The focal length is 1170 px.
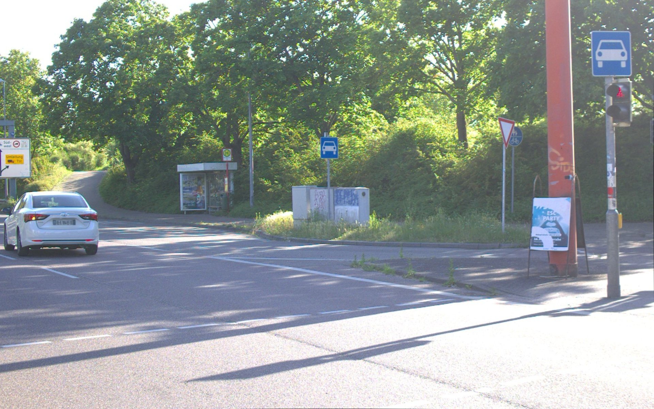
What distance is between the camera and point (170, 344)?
11119mm

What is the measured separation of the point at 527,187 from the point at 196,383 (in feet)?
92.6

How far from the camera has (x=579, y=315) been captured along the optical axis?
1344cm

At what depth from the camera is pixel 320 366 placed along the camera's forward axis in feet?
32.0

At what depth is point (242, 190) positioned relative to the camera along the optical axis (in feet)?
181

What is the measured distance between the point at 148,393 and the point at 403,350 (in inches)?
113

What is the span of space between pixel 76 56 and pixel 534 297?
52296 mm

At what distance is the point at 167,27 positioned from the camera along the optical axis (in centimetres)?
5884

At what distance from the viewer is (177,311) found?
559 inches

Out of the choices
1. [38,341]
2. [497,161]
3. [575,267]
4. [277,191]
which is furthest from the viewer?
[277,191]

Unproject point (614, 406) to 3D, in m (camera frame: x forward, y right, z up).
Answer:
(7.99, 1.98, -1.40)

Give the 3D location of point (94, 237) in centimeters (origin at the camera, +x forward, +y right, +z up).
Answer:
(2553, -504, -81)

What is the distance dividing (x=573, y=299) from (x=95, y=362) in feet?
25.3

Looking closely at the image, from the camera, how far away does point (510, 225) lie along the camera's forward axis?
28.9 metres

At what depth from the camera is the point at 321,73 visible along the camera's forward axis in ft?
168

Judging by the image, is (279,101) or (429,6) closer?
(429,6)

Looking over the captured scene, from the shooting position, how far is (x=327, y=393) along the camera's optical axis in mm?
8541

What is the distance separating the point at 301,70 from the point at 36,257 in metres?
24.7

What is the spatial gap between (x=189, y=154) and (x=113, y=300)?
1966 inches

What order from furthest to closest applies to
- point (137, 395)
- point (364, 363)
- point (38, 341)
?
1. point (38, 341)
2. point (364, 363)
3. point (137, 395)

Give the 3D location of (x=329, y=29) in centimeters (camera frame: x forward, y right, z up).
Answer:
(5450, 23, 792)

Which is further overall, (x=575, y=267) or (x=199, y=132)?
(x=199, y=132)

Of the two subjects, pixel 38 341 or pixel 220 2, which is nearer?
pixel 38 341
